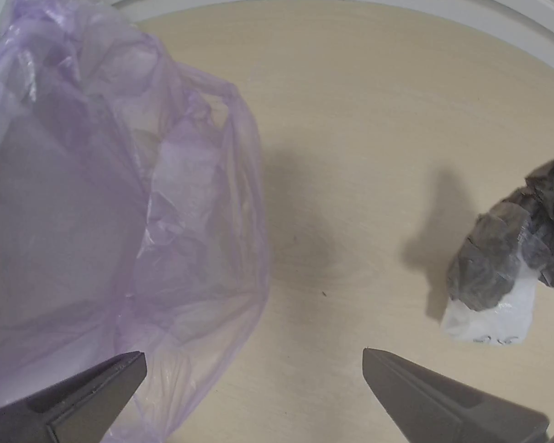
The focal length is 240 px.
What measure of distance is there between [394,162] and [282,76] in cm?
20.8

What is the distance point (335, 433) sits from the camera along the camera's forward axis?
185 millimetres

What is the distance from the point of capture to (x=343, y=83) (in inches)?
12.25

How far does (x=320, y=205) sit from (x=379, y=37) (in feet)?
1.093

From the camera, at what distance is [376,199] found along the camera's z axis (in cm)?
25.5

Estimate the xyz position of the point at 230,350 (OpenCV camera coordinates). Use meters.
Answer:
(-0.047, 0.137, 0.227)

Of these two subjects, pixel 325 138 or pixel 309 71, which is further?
pixel 309 71

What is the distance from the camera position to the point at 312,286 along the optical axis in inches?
9.32

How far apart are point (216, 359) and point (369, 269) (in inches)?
7.36

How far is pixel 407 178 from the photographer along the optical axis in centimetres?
25.7

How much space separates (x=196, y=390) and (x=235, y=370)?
0.055 m

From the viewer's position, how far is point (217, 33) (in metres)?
0.403

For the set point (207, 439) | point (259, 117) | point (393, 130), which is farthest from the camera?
point (259, 117)

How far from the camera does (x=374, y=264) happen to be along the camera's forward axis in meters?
0.235

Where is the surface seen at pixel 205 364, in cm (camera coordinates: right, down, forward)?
(-7.5, 15.6, 22.4)

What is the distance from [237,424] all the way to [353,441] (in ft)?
0.404

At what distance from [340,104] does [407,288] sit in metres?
0.241

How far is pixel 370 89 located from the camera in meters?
0.303

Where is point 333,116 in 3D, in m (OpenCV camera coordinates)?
(0.075, -0.137, 0.296)

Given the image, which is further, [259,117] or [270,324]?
[259,117]

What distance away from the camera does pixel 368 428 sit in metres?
0.183

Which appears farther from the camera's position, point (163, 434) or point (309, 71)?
point (309, 71)

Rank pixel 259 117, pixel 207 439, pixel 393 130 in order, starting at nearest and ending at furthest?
pixel 207 439, pixel 393 130, pixel 259 117
